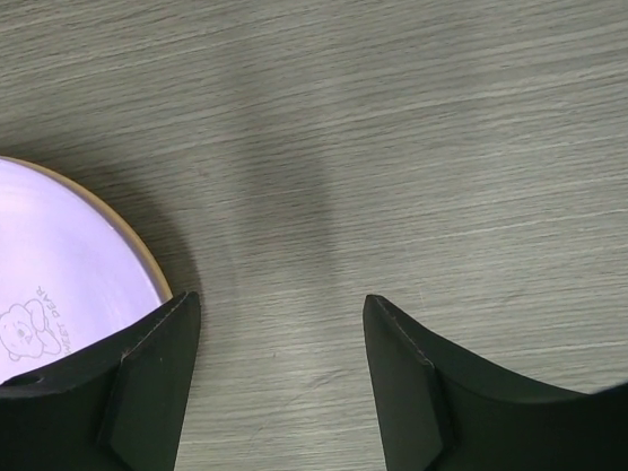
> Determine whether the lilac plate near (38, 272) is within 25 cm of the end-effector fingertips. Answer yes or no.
Yes
